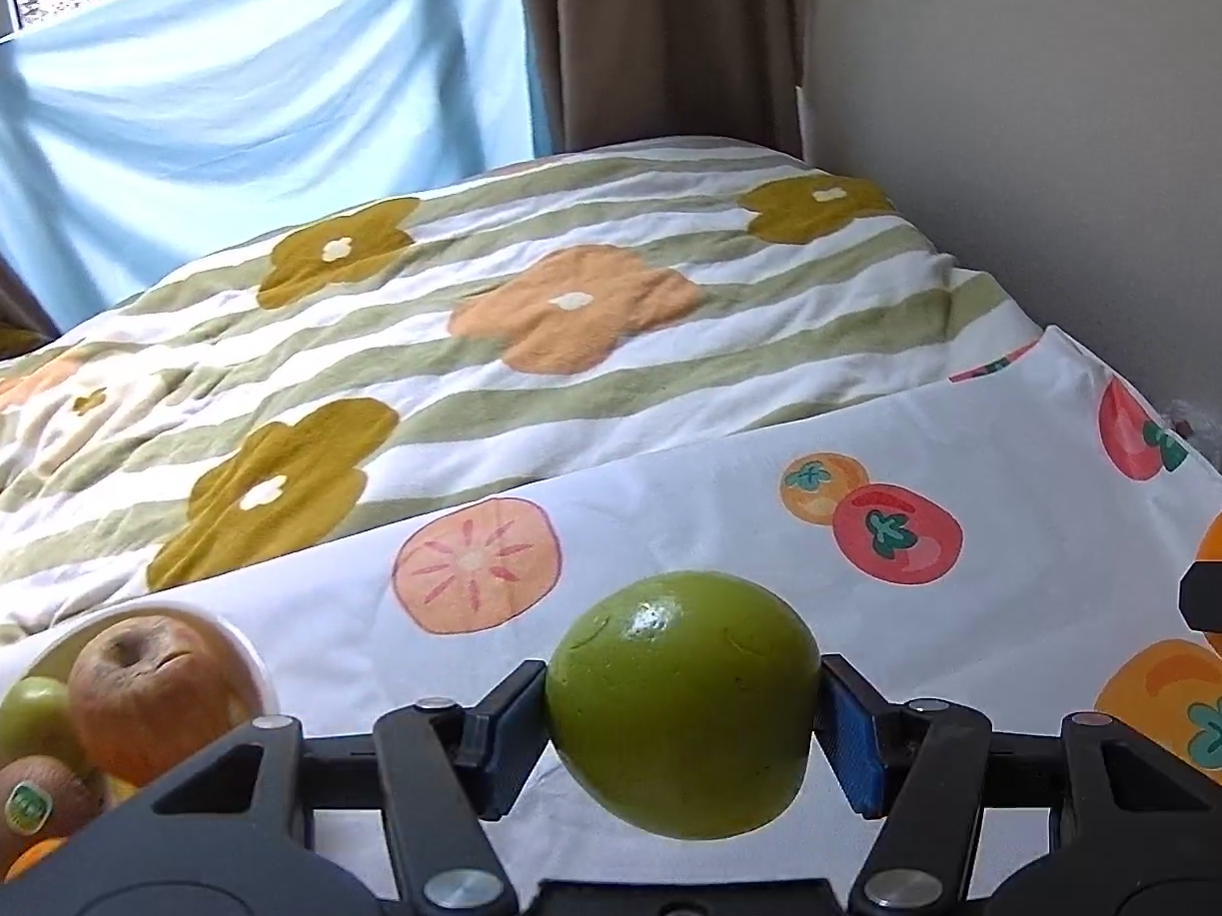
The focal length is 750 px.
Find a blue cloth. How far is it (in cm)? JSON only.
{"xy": [198, 74], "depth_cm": 103.4}
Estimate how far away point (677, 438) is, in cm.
67.2
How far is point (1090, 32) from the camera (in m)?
0.659
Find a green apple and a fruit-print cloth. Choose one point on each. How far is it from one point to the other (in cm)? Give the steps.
Green apple: pixel (682, 703), depth: about 12.1 cm
Fruit-print cloth: pixel (997, 454), depth: about 36.7 cm
Offset in the image plane: about 17.6 cm
Depth offset = 36.7 - 12.1 = 24.6 cm
Straight-line distance = sqrt(offset in the image plane^2 + depth offset^2) = sqrt(17.6^2 + 24.6^2) = 30.2 cm
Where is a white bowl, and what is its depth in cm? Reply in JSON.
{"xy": [258, 673], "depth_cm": 25.3}
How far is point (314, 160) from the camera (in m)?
1.258
